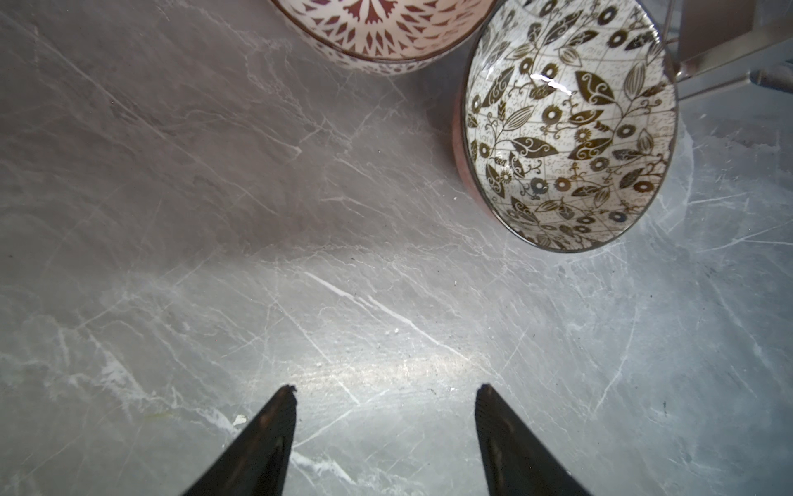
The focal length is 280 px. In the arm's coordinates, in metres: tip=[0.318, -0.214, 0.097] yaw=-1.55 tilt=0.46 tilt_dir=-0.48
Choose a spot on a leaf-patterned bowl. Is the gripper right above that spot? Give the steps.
Leaf-patterned bowl: at (566, 129)
Where the gripper would land: (358, 321)
Gap right in the image ≈ 0.131 m
Gap up in the image ≈ 0.112 m
Image right, in the arm's axes = (cos(yaw), sin(yaw)) = (cos(-1.55), sin(-1.55)) = (0.021, -1.000)
Image up, in the arm's axes = (-sin(yaw), cos(yaw)) = (1.000, 0.021)
Move = gap right × image right + gap up × image up = 0.131 × (0.021, -1.000) + 0.112 × (1.000, 0.021) = (0.115, -0.129) m
New position = tip + move = (0.318, -0.214) + (0.115, -0.129) = (0.433, -0.343) m
Distance to move = √(0.115² + (-0.129)²) = 0.173 m
Lined up (within 0.02 m)? 0.173 ≥ 0.02, so no
